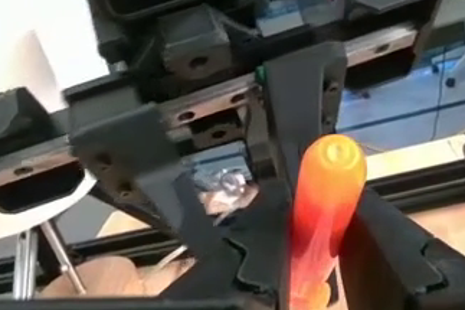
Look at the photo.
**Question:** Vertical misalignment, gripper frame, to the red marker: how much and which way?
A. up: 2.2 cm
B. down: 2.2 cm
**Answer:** A. up: 2.2 cm

